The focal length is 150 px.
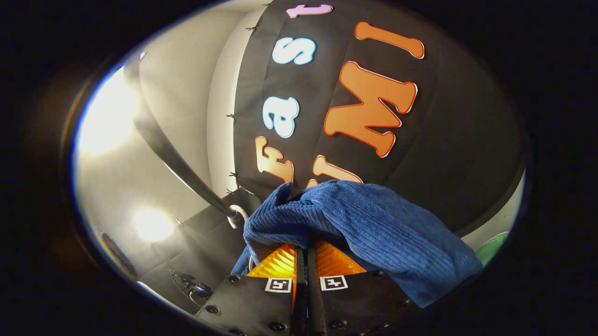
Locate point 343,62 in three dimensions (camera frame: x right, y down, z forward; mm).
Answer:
(177, -509, 436)

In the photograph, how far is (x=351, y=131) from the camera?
1.874 ft

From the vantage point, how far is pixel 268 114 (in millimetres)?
787

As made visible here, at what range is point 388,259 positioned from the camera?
0.073 metres

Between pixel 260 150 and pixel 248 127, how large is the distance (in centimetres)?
20.9

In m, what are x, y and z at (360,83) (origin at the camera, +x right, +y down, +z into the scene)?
(0.232, -0.387, 0.448)

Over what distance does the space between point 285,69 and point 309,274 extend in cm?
84.3

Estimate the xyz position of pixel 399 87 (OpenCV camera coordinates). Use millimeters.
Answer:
(369, -357, 375)

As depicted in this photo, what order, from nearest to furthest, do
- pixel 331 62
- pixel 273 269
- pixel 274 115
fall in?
pixel 273 269, pixel 331 62, pixel 274 115

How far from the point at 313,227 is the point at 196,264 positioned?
3.123ft

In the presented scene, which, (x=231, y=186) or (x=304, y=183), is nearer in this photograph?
(x=304, y=183)

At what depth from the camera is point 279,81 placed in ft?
2.116

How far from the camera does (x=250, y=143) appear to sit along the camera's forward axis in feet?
3.236

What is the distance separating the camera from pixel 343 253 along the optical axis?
92mm

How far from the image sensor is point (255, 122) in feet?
2.878

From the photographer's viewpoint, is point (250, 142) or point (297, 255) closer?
point (297, 255)

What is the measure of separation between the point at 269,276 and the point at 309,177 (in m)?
0.744

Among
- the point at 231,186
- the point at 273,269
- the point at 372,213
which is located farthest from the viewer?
the point at 231,186

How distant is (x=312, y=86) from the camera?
56.5cm

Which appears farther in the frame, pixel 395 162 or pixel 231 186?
pixel 231 186

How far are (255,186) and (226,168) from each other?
15.74 inches

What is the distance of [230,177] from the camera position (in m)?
1.339

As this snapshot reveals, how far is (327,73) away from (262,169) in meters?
0.798
